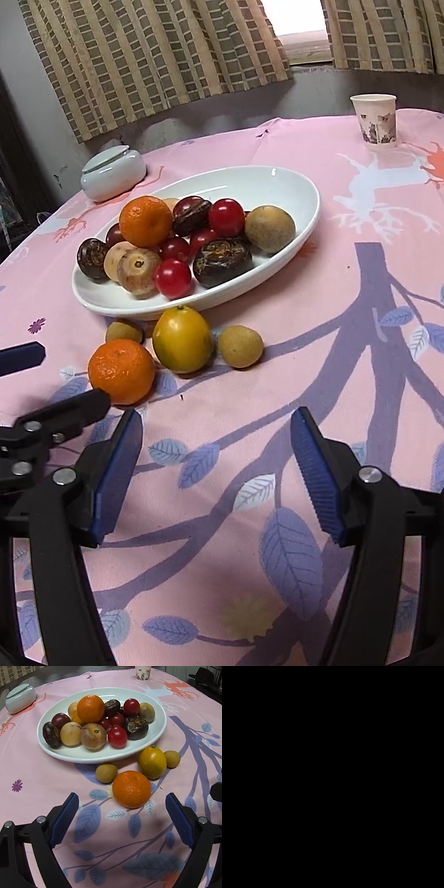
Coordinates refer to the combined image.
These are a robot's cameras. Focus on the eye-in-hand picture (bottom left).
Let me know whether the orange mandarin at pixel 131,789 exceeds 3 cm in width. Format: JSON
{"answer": true}

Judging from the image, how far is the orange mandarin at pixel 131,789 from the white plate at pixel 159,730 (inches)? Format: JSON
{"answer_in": 4.5}

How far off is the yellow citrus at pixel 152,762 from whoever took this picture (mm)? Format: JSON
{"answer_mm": 152}

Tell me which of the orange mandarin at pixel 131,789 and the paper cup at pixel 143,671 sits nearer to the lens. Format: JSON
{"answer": "orange mandarin"}

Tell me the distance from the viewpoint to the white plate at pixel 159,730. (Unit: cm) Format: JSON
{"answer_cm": 19.8}

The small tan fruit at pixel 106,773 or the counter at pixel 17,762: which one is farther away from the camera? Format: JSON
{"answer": "counter"}

